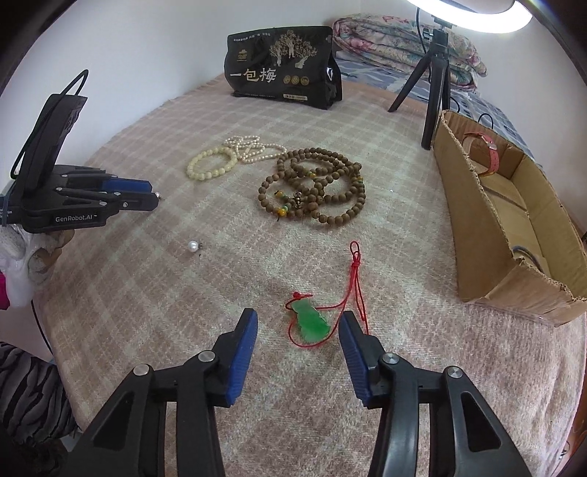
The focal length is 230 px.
### Suppose someone at the camera is told the green jade pendant is rightward of the red watch. Were they told the truth?
no

### Which way would a fan aimed from the red watch at the green jade pendant push the air, left or right as seen by the camera?
left

